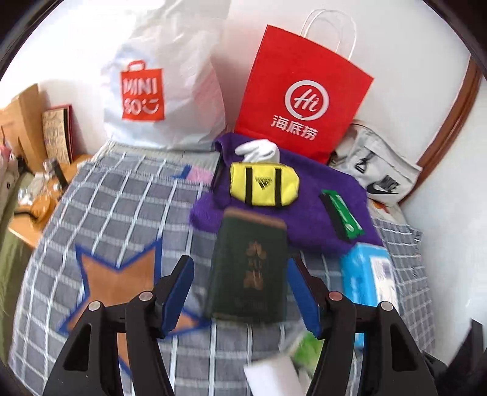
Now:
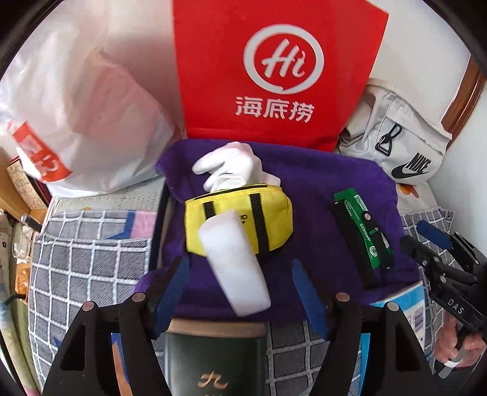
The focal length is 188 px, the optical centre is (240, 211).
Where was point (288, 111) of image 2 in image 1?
[301, 131]
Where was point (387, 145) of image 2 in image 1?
[363, 166]
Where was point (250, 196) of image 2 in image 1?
[275, 169]
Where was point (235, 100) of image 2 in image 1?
[273, 117]
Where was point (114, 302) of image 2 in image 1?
[163, 217]
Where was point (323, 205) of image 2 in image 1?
[314, 194]
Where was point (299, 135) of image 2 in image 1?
[305, 147]
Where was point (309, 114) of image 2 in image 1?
[313, 135]
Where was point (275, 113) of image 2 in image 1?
[293, 130]
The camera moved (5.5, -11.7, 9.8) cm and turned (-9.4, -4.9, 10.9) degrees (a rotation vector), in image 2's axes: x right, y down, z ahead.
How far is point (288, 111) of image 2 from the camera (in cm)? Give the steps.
Match in image 1: (301, 131)
Lens distortion: too large to triangulate
Depth ~ 20.1 cm
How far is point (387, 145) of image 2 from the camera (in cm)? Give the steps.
Match in image 1: (363, 166)
Lens distortion: too large to triangulate
Depth ~ 22.9 cm
